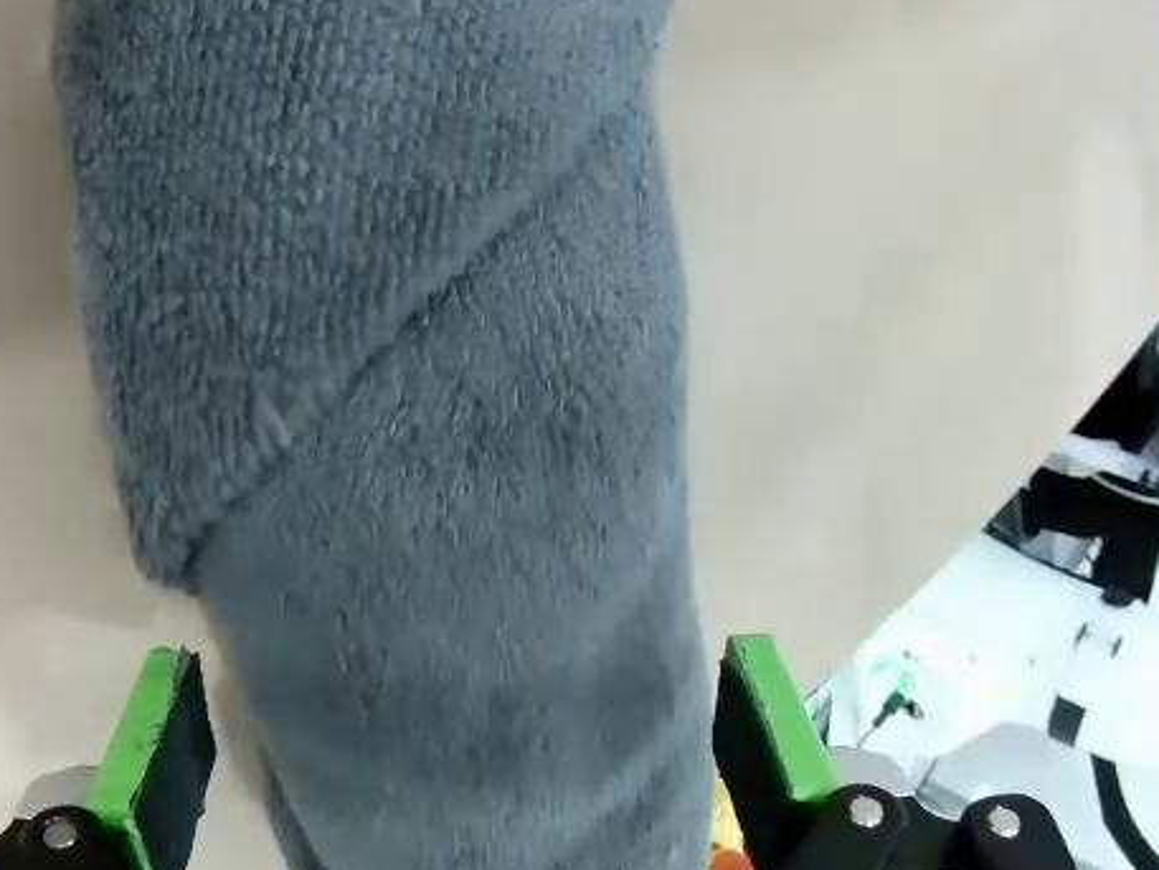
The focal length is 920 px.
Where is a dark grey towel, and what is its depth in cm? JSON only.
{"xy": [404, 473], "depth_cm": 12.0}
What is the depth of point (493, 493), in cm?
12.3
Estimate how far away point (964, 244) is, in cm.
31.5
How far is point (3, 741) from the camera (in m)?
0.160
